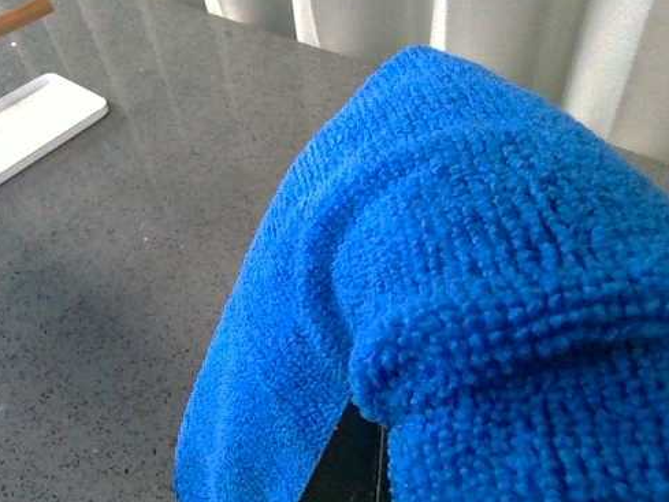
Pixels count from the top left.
Need depth of the point at 86,56 from the camera. (Unit: inches) Reply in plain English.
The camera is 25.3 inches from the point at 86,56.

Compute the depth of the point at 36,112 in camera coordinates. (Unit: inches) Reply in plain English.
Roughly 21.8 inches from the viewpoint.

If I'm looking through this camera, how far away is the point at 479,473? (Unit: inches) Reply in plain English.
Around 2.3 inches.

camera to the point at 593,215 distance pls
(Unit: inches) Reply in plain English.
Looks like 2.6 inches.

